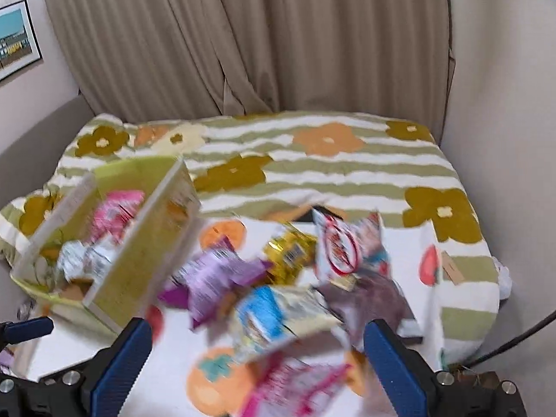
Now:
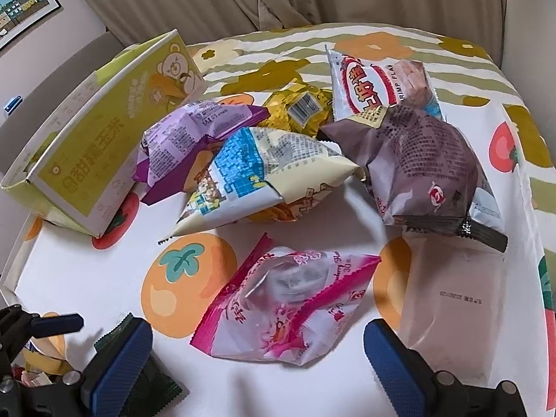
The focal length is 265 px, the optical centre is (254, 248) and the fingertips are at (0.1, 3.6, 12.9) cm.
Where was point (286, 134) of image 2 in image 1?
[296, 298]
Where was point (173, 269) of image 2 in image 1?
[211, 372]
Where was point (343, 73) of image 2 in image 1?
[325, 235]
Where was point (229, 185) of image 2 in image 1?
[268, 332]
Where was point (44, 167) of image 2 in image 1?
[100, 296]
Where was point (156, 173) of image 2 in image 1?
[200, 311]
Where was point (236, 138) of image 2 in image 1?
[264, 297]
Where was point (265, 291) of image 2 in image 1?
[292, 387]
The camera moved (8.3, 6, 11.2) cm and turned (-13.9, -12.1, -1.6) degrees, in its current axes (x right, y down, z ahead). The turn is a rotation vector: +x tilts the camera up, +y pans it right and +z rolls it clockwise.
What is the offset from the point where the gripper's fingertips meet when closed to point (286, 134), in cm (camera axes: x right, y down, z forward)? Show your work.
Same point in image 1: (296, 298)
Lens distortion: too large to triangulate
Depth by eye ≈ 15.3 cm
Right of the camera ≈ 2.0 cm
Down from the camera ≈ -7.1 cm
Offset = (right, down, depth) - fingertips = (2.0, -7.1, 15.3) - (0.1, 3.6, 12.9) = (1.9, -10.7, 2.4) cm
Between the fingers? no
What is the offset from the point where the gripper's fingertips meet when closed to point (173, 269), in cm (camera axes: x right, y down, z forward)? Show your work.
Same point in image 1: (211, 372)
Lens distortion: large, but it has little effect on this depth
Corrected for the turn = (211, 372) rotated by (13.9, 12.1, 1.6) degrees = (266, 299)
Shift in x = 266 - 173 = 93 px
Pixels from centre = 266 - 254 = 12 px
Depth = (focal length × move right - pixels from centre × move ahead) / shift = (265 × 8.3 - 12 × 11.2) / 93 = (2199.5 - 134.4) / 93 = 2065.1 / 93 = 22.2 cm
Right of the camera ≈ -7.1 cm
Down from the camera ≈ 1.8 cm
Offset = (right, down, depth) - fingertips = (-7.1, 1.8, 22.2) - (0.1, 3.6, 12.9) = (-7.2, -1.8, 9.3) cm
Between the fingers? no
